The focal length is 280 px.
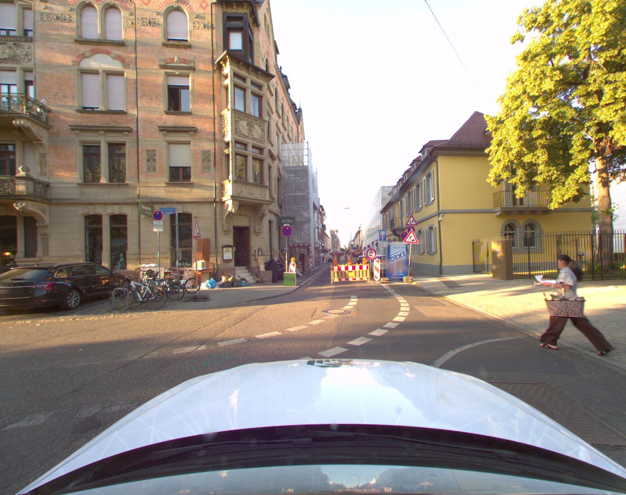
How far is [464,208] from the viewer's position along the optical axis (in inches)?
699

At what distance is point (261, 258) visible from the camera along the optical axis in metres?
17.2

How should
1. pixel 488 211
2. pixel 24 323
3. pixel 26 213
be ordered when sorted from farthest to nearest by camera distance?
pixel 488 211
pixel 26 213
pixel 24 323

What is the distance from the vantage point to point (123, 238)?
16475mm

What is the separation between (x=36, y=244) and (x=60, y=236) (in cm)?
126

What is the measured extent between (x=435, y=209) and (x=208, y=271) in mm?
14754

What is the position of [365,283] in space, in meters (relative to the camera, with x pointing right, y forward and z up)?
(2.88, 15.15, -1.92)

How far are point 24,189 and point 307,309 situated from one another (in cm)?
1511

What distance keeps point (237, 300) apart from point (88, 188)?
11.4m

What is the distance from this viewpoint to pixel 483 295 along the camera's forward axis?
981 centimetres

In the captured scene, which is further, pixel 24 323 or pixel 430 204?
pixel 430 204

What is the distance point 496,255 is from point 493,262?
1.21 ft

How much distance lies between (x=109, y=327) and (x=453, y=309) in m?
8.70

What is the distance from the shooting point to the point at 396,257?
54.6ft

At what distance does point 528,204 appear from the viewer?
18.2 metres

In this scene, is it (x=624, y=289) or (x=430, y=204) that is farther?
(x=430, y=204)

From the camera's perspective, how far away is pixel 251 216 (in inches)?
667

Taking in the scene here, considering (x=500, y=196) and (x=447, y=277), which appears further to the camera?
(x=500, y=196)

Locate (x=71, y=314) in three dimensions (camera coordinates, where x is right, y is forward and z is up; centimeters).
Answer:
(-709, 874, -195)

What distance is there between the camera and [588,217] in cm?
1841

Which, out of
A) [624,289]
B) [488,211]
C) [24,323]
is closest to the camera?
[24,323]

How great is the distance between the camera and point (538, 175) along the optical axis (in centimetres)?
1347

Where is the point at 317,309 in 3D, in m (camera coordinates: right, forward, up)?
(0.14, 8.09, -1.75)
